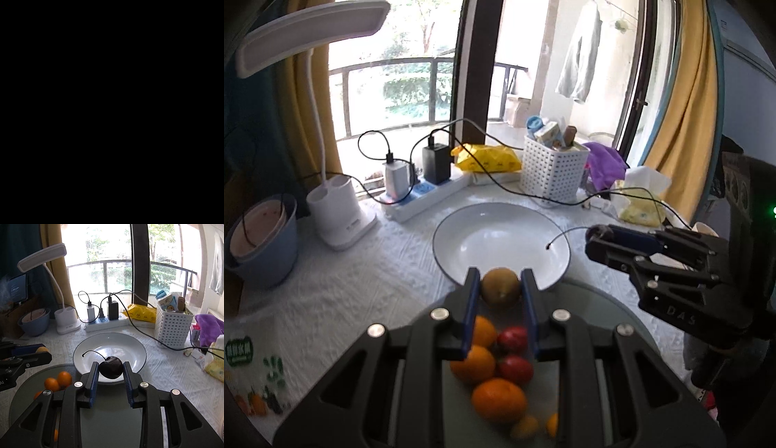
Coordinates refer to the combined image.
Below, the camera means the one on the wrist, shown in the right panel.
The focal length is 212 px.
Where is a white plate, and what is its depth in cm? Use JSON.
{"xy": [465, 237], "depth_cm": 29.8}
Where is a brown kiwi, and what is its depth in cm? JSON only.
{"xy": [500, 287], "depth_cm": 10.9}
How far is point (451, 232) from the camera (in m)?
0.288
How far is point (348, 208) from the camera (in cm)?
27.9
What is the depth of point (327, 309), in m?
0.174
